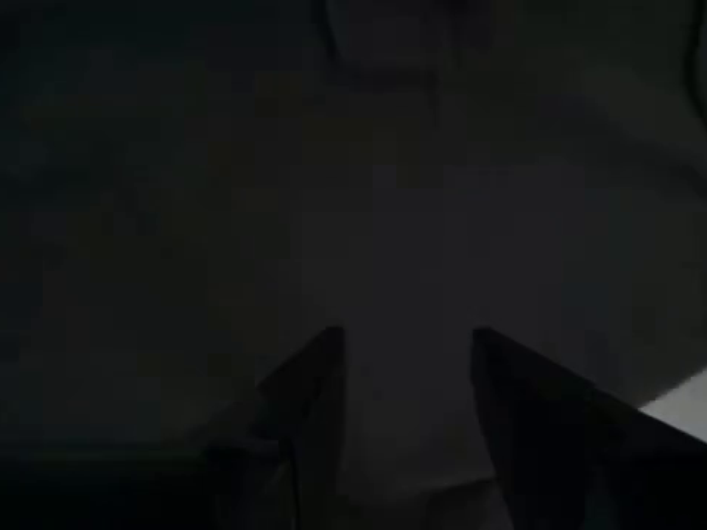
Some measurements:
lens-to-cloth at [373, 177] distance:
23 cm
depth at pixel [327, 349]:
9 cm
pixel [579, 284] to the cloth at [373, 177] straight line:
12 cm
